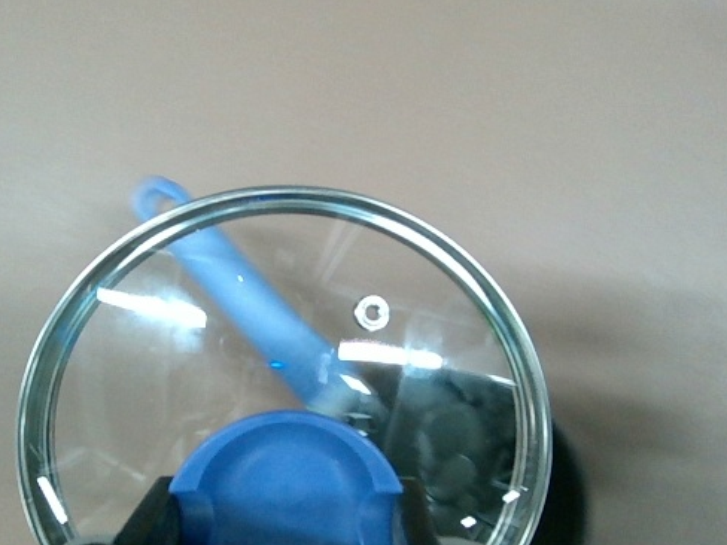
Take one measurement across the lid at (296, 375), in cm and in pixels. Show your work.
Physical size ≈ 16.8 cm
Opposite edges: (28, 366), (543, 384)
Apparent size = √((543 - 28)² + (384 - 366)²) = 515 px
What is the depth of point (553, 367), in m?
0.415
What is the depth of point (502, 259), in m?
0.416
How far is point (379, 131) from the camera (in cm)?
41.8
